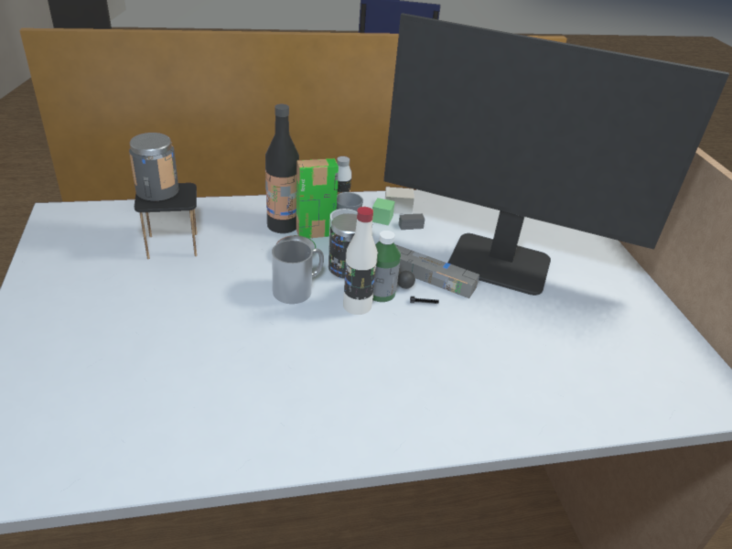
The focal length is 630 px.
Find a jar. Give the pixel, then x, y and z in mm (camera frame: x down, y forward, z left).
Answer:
(154, 166), at (-217, 1277, 427)

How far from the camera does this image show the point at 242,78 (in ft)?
5.580

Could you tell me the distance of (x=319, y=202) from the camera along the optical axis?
4.738 feet

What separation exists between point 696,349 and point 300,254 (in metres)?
0.832

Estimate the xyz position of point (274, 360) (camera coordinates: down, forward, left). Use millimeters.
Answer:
(160, 1174, 169)

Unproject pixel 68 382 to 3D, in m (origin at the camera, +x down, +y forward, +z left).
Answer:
(0.186, 1.098, 0.516)

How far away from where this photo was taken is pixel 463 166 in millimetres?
1363

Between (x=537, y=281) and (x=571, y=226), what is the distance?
145mm

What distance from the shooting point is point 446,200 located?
168.5 centimetres

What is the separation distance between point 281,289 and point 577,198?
0.639 m

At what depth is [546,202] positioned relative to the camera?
133.9 cm

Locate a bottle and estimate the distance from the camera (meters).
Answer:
(360, 265), 1.217 meters

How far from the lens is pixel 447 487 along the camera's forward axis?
198.3 centimetres

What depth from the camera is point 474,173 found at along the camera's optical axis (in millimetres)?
1362

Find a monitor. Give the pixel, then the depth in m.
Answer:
(542,137), 1.265 m

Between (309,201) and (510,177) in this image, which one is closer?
(510,177)

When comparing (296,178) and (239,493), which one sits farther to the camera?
(296,178)

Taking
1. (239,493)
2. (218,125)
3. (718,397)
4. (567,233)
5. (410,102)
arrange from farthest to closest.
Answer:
1. (218,125)
2. (567,233)
3. (410,102)
4. (718,397)
5. (239,493)

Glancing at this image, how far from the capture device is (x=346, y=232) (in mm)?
1309

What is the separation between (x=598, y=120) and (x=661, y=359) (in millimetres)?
485

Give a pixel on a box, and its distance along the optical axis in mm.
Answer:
[316, 196], 1431 mm
